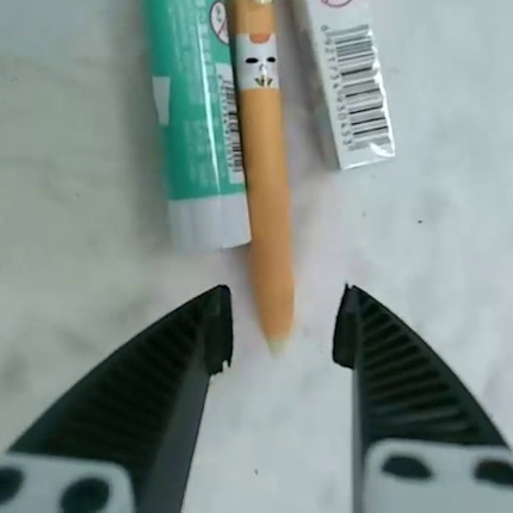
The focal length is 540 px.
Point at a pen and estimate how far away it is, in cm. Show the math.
Pixel: (267, 178)
Edges: (242, 146), (284, 142)
Apparent span = √((284 - 242)² + (146 - 142)²) = 42 px
Real span ≈ 1.2 cm
Distance from the camera = focal length · real span / apparent span = 540 · 1.2 / 42 = 15.4 cm
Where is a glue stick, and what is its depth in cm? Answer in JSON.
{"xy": [197, 96], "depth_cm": 14.1}
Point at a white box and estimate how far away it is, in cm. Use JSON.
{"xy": [346, 60], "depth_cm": 14.7}
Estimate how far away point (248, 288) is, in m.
0.16
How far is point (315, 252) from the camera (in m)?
0.16
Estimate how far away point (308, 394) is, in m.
0.17
